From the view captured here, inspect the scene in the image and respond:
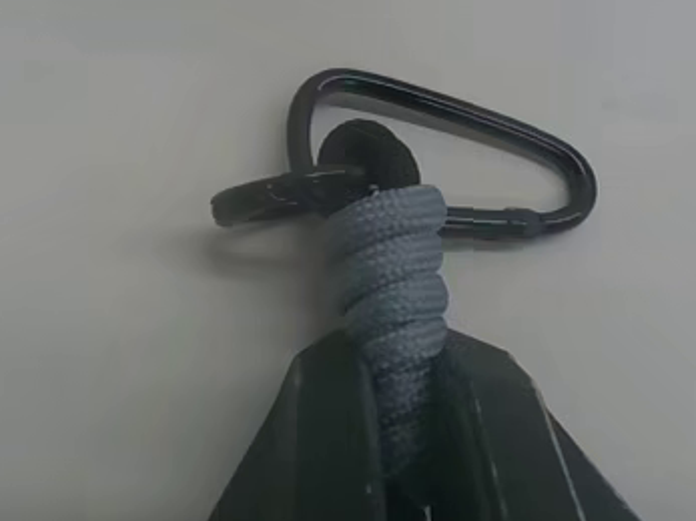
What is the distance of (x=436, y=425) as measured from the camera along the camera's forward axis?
0.255 ft

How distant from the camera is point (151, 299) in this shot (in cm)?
10.5

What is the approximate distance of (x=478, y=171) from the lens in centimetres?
11.6

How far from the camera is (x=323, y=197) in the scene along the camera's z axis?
0.315ft

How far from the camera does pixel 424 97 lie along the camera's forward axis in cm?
11.4

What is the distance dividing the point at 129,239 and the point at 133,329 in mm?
13

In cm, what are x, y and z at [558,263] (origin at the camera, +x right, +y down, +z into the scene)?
(3.1, 0.0, 11.7)

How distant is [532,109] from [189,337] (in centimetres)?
6.3

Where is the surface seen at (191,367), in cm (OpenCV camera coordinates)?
(-2.0, 1.4, 10.3)

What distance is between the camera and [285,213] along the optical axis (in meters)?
0.098

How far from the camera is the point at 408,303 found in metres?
0.084

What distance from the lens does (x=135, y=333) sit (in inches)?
4.06

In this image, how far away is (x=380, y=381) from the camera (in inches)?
3.22

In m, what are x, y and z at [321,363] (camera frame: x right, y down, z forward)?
(-0.003, 0.010, 0.078)
